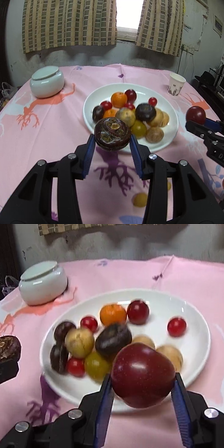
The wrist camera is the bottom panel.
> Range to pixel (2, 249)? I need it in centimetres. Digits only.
114.1
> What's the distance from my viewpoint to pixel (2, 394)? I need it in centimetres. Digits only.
25.7
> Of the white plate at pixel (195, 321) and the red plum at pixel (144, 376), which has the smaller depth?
red plum
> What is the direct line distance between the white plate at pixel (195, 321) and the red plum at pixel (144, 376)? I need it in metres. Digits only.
0.209
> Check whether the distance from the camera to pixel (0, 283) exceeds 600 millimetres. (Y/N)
Y
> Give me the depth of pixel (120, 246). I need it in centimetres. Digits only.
98.6
